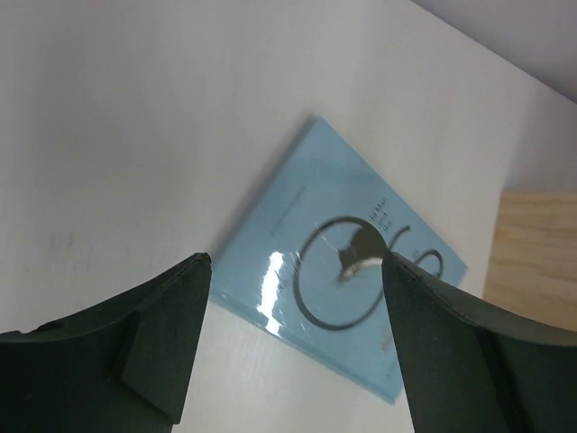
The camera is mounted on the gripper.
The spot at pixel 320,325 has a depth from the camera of 27.5 centimetres.
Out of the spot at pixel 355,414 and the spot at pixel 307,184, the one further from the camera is the spot at pixel 355,414.
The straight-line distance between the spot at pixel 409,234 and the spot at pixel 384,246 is 3.1 centimetres.
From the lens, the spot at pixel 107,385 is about 7.1 centimetres away.
